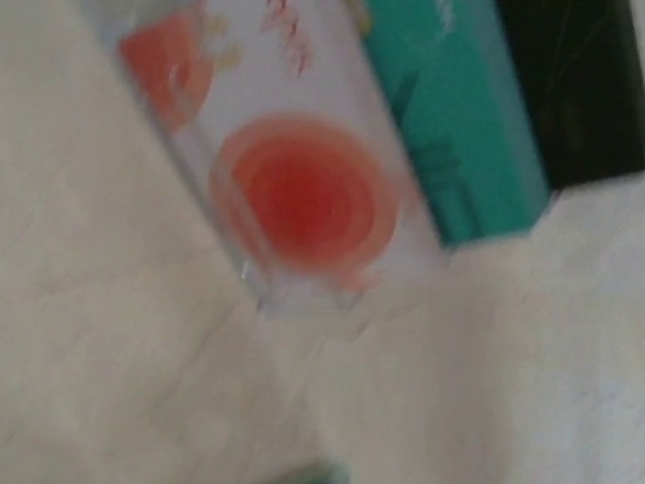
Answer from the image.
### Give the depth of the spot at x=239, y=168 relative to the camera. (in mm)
About 182 mm from the camera.

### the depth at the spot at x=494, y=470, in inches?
13.2 in.

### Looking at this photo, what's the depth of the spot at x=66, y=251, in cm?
The camera is 16.2 cm from the spot at x=66, y=251.

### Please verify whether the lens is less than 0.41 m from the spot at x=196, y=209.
yes

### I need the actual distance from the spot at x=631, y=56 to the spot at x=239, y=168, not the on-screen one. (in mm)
roughly 103 mm

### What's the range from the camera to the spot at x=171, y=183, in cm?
18.7 cm.

